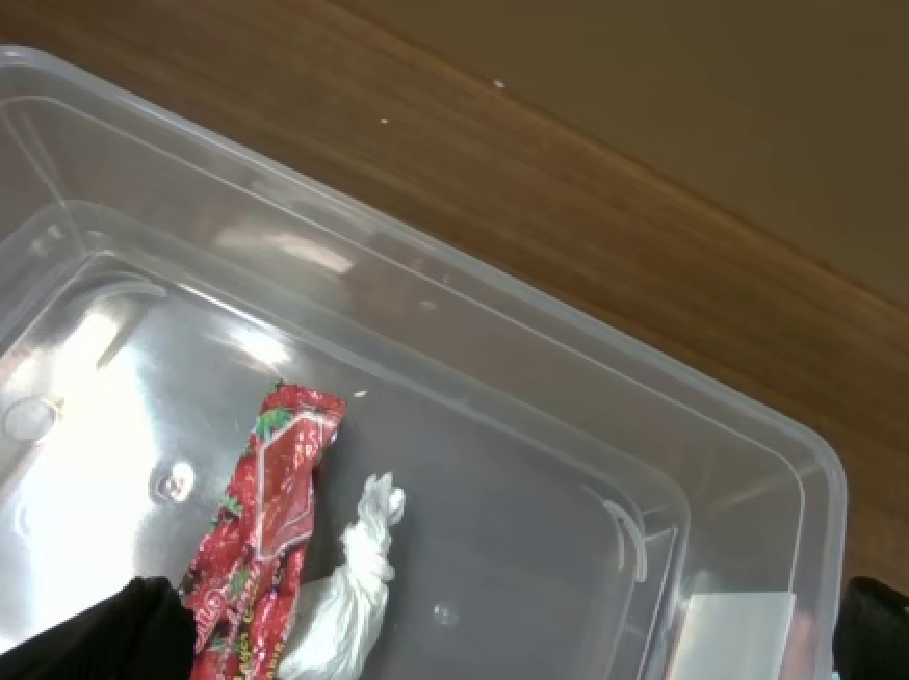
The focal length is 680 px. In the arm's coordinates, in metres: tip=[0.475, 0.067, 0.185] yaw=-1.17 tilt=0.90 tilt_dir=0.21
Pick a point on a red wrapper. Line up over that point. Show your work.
Red wrapper: at (244, 574)
Going straight down, the gripper lands at: (396, 655)
Offset right in the picture ≈ -0.058 m
Offset up in the picture ≈ 0.025 m
Picture right, in the arm's axes = (cos(yaw), sin(yaw)) = (cos(-1.17), sin(-1.17)) = (0.390, -0.921)
Picture up, in the arm's axes = (-sin(yaw), cos(yaw)) = (0.921, 0.390)
Move = offset right × picture right + offset up × picture up = -0.058 × (0.390, -0.921) + 0.025 × (0.921, 0.390) = (0.000, 0.063) m
Target = tip + move = (0.475, 0.067) + (0.000, 0.063) = (0.475, 0.130) m
Length of the move = √(0.000² + 0.063²) = 0.063 m
Lined up already (within 0.02 m)? 0.063 ≥ 0.02, so no
